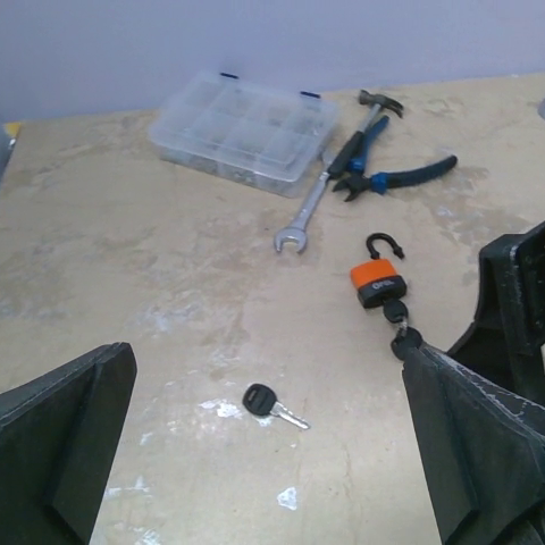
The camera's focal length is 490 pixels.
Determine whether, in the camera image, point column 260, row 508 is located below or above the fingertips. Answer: below
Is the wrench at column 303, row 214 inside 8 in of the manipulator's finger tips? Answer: no
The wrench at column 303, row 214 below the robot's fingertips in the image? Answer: no
